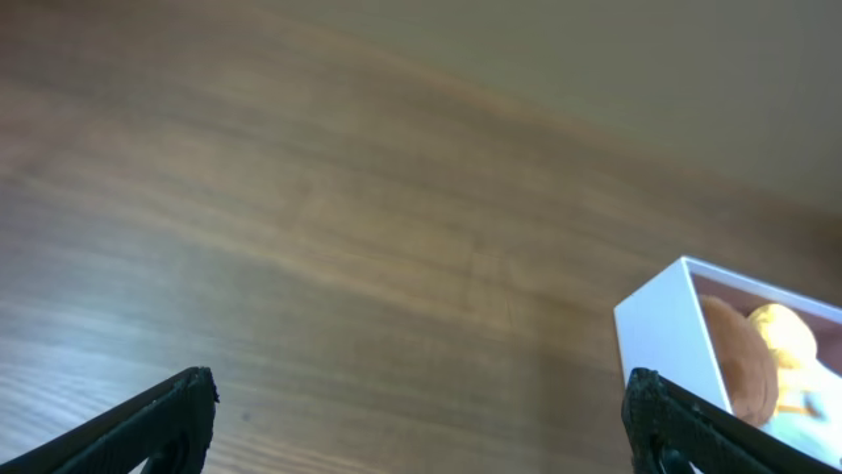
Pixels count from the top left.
Aligning the TCP with the brown plush requires a shift to the right.
